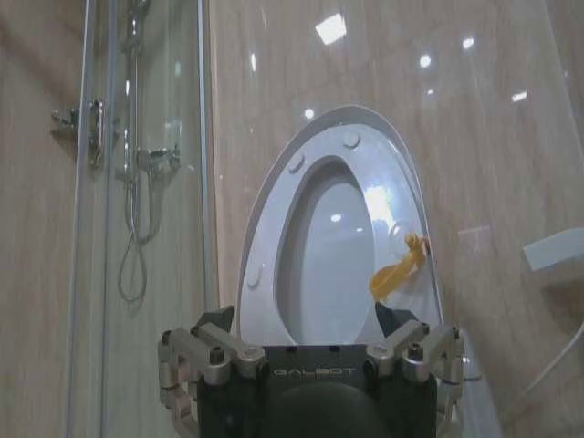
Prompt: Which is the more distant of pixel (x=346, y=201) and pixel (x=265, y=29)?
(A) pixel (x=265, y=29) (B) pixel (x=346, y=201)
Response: (A) pixel (x=265, y=29)

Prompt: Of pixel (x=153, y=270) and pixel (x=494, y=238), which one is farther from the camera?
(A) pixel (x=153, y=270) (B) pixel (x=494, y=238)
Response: (A) pixel (x=153, y=270)

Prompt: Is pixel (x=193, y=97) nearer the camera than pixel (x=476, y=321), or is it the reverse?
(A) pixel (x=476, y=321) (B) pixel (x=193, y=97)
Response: (A) pixel (x=476, y=321)

